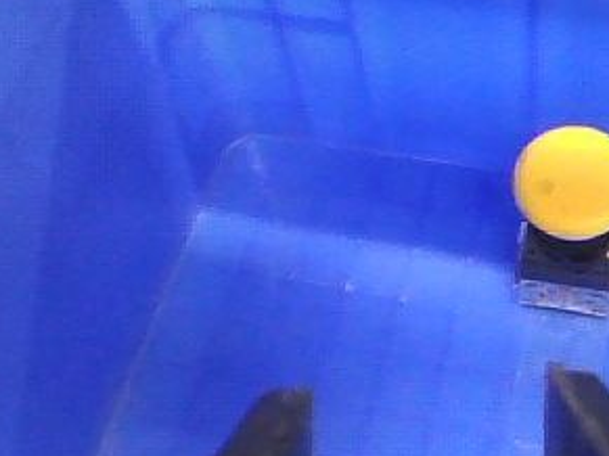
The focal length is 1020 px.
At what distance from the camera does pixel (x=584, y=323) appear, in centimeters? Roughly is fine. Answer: Looks like 36 centimeters.
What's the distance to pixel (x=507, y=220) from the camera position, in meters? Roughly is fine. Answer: Somewhere near 0.38 meters.
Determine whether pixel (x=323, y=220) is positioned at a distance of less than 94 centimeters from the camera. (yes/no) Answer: Yes
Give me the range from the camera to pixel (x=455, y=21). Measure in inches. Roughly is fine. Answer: About 13 inches from the camera.
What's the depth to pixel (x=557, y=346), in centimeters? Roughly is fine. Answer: The depth is 36 centimeters.
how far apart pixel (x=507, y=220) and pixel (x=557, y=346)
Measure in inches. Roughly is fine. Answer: Close to 2 inches.
